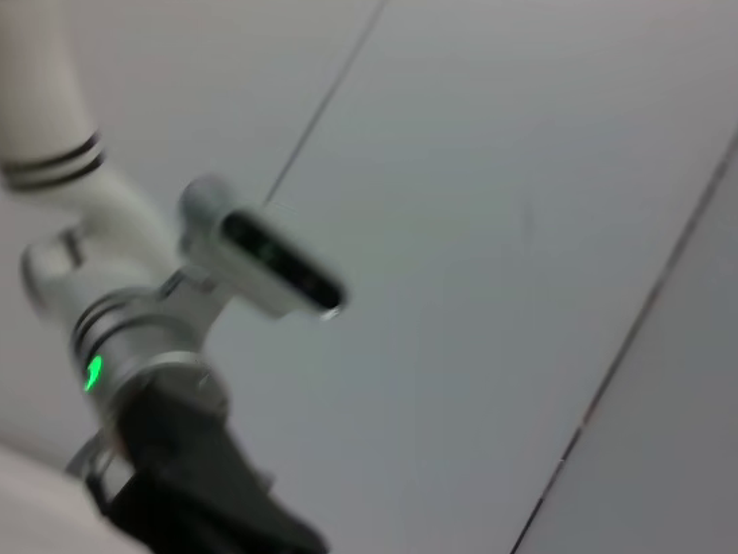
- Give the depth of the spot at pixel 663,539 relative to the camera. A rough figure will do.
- around 77 cm
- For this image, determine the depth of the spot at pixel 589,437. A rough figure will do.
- around 94 cm
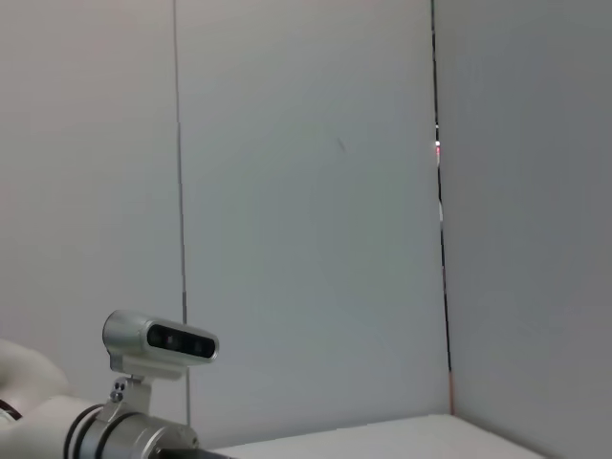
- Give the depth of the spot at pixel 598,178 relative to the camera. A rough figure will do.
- around 70 cm
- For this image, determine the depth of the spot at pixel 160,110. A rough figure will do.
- around 84 cm
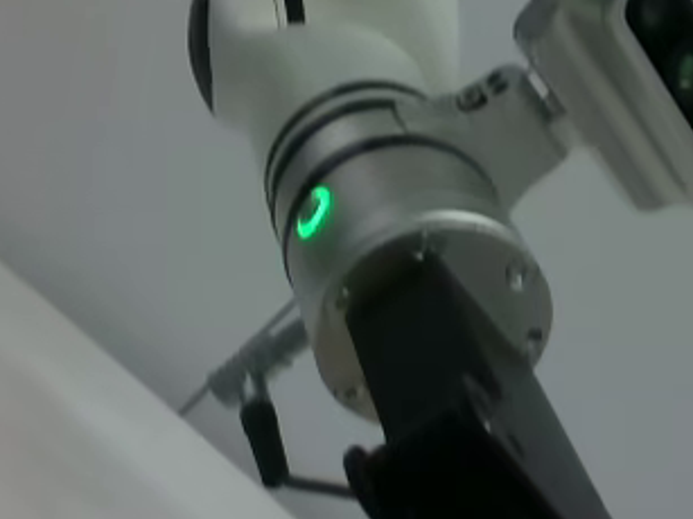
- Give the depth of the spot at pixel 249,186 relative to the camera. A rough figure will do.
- around 79 cm
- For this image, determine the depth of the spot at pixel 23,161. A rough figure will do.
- around 79 cm
